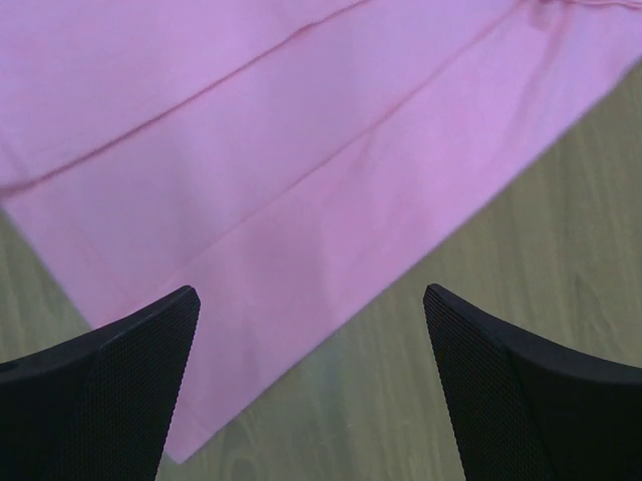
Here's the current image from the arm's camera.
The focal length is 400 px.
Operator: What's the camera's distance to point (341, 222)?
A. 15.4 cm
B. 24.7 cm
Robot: B.
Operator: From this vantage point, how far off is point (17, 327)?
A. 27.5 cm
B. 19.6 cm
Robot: B.
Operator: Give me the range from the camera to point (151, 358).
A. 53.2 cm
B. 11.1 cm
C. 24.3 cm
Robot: B.
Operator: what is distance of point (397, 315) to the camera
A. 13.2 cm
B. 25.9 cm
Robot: B.
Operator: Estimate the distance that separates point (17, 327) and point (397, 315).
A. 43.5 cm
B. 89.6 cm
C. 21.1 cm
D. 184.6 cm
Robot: C.
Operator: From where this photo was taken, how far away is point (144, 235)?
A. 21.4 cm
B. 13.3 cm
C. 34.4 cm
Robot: A.
